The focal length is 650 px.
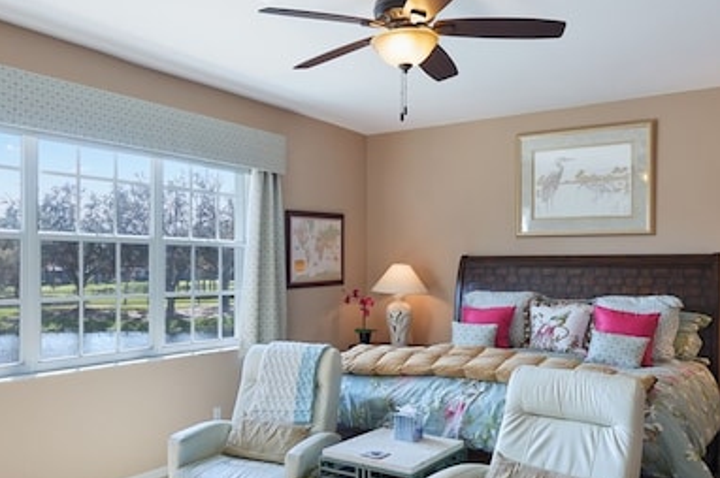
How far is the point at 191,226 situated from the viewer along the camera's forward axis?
15.5 feet

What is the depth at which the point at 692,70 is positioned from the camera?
4539 millimetres

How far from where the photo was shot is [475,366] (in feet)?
12.0

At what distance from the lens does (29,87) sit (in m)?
3.58

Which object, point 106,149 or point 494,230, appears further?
point 494,230

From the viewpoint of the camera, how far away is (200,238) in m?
4.80

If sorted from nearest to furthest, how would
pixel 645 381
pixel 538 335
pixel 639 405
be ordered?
pixel 639 405 → pixel 645 381 → pixel 538 335

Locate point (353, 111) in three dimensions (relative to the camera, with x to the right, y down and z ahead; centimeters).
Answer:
(-7, -109, 561)

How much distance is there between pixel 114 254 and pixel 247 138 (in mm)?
1392

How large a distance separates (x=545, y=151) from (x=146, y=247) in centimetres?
334

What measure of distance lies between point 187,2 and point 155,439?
278 centimetres

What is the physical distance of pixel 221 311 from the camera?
16.2 feet

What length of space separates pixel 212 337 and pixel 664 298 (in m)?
3.29

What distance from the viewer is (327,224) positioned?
5909 millimetres

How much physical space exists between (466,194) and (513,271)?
0.86 metres

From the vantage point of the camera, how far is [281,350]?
3.73 meters

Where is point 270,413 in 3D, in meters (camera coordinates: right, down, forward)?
(-0.50, 0.98, 3.58)

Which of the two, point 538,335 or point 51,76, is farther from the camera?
point 538,335

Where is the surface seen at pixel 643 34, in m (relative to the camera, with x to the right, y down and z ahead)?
(1.60, -1.16, 3.83)

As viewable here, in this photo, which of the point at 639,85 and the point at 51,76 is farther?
the point at 639,85

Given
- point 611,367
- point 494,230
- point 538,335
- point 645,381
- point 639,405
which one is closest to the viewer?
point 639,405

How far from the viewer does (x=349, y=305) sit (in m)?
6.22

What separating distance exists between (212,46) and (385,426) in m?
2.47
